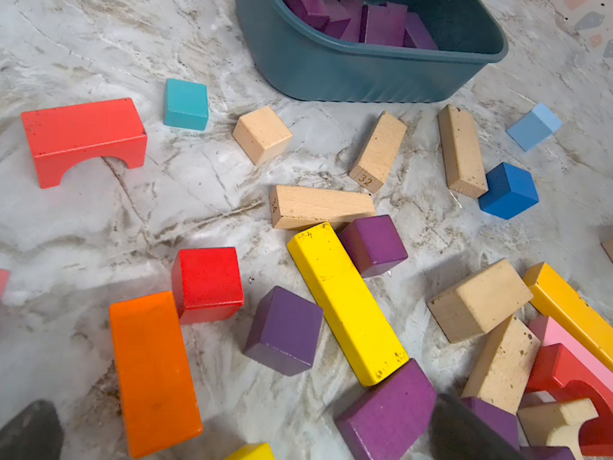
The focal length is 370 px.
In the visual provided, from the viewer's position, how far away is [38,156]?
159 millimetres

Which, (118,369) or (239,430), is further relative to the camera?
(239,430)

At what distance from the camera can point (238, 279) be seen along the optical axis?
0.186m

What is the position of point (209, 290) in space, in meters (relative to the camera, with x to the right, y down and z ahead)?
(-0.048, 0.027, 0.178)

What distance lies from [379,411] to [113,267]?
0.508 ft

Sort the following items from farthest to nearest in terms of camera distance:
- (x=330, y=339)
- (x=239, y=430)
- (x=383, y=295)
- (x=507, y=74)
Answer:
(x=507, y=74)
(x=383, y=295)
(x=330, y=339)
(x=239, y=430)

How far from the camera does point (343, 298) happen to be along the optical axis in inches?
8.86

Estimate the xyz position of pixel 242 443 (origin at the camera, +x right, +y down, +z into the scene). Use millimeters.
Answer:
(-32, 95, 182)

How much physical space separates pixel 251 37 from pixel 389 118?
129mm

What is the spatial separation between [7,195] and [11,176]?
11 mm

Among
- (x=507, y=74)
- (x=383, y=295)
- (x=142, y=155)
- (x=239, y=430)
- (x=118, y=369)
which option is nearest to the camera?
(x=118, y=369)

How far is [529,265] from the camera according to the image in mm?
338

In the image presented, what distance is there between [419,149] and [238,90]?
0.550ft

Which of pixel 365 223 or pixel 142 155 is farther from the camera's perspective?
pixel 365 223

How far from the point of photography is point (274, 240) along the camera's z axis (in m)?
0.236

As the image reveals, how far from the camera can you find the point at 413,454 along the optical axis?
8.80 inches

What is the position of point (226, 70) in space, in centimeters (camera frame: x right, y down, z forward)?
(-6.5, -11.8, 28.2)

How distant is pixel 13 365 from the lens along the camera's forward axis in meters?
0.148

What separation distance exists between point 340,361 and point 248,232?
0.288ft

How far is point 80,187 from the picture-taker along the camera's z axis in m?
0.191

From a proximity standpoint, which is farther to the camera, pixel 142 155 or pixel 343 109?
pixel 343 109

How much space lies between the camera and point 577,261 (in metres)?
0.369

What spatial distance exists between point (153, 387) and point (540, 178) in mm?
402
